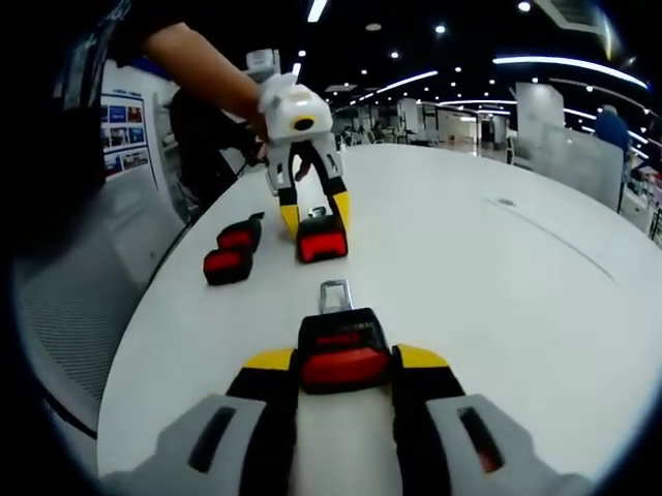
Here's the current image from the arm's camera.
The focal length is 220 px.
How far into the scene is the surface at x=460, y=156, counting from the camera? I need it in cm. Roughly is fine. roughly 85 centimeters
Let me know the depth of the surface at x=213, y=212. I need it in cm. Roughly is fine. roughly 48 centimeters
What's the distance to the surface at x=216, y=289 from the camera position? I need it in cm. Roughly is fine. roughly 20 centimeters
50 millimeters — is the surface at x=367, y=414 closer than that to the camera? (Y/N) N
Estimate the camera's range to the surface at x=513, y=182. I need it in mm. roughly 456 millimeters
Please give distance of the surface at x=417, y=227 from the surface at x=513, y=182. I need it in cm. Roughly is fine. roughly 48 centimeters
